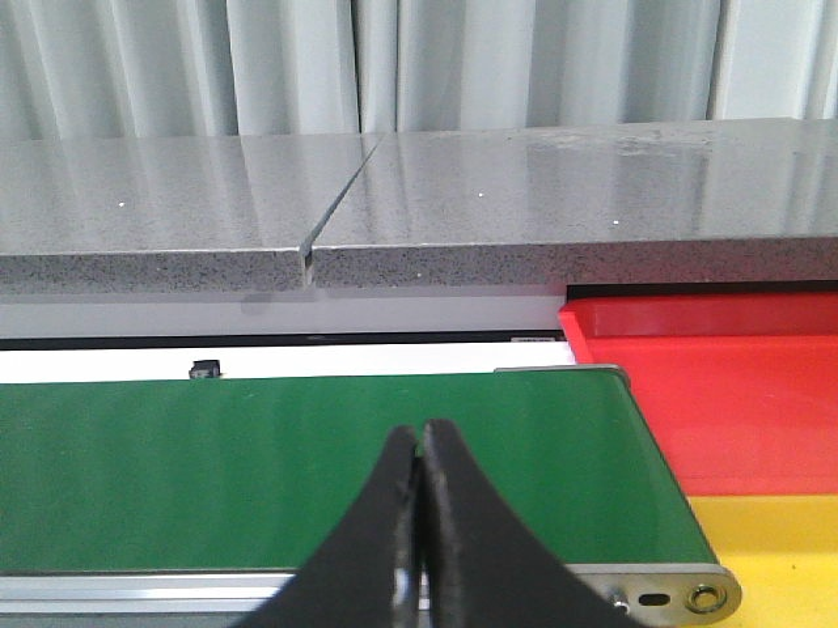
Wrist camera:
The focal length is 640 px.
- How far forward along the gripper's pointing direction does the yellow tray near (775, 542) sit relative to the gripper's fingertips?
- 175 millimeters
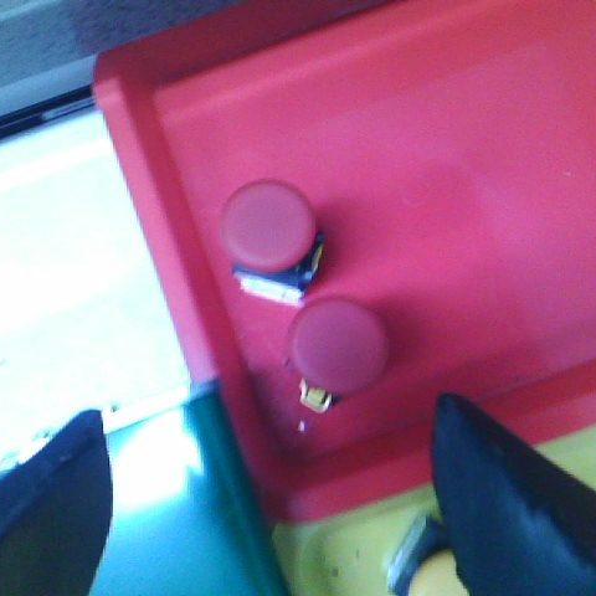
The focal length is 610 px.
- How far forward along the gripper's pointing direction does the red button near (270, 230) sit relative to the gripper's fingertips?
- 131 millimeters
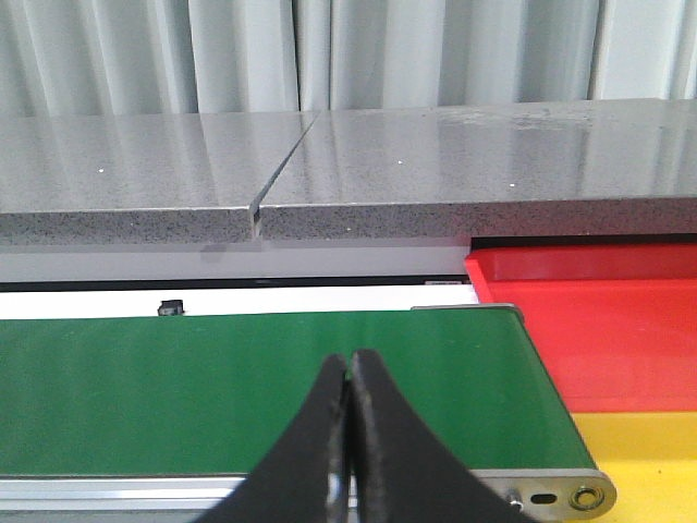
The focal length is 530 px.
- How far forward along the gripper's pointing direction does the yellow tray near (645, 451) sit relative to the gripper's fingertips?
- 176 millimeters
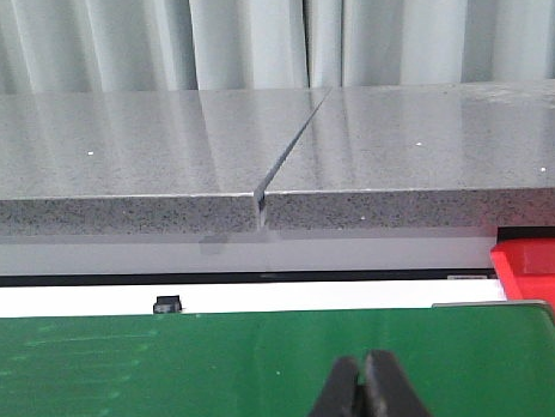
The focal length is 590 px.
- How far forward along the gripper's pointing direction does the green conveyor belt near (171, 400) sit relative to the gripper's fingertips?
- 165 millimeters
